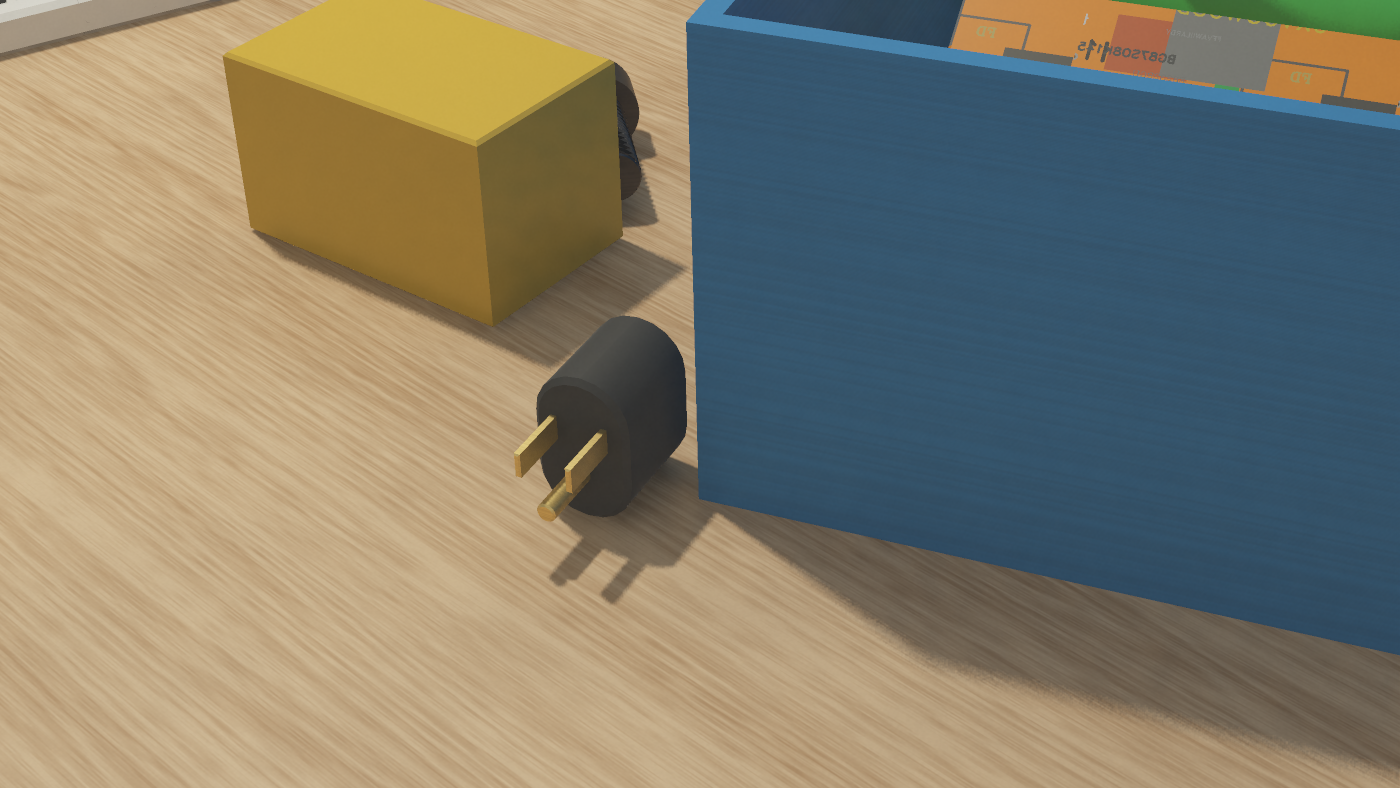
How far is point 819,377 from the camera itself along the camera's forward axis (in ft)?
1.534

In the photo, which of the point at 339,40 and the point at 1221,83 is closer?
the point at 1221,83

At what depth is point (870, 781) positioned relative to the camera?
426mm

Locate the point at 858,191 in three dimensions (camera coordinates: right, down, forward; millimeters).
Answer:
(32, -41, 438)

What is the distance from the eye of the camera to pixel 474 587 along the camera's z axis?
47.6 cm

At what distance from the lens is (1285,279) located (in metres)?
0.413

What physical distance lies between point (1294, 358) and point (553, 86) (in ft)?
0.696

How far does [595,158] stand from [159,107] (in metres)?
0.168

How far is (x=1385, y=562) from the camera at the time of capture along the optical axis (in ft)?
1.445

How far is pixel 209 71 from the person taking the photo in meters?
0.683

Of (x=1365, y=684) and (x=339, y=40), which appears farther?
(x=339, y=40)

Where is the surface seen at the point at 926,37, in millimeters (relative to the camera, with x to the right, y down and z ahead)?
(62, -98, 594)

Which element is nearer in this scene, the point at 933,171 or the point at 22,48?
the point at 933,171

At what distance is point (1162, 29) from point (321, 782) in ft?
0.813

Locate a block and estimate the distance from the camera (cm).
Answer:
(429, 149), 53.9 cm

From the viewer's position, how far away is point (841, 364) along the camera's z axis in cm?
46.3

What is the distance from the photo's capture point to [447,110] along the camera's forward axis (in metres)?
0.542

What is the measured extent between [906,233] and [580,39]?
0.281m
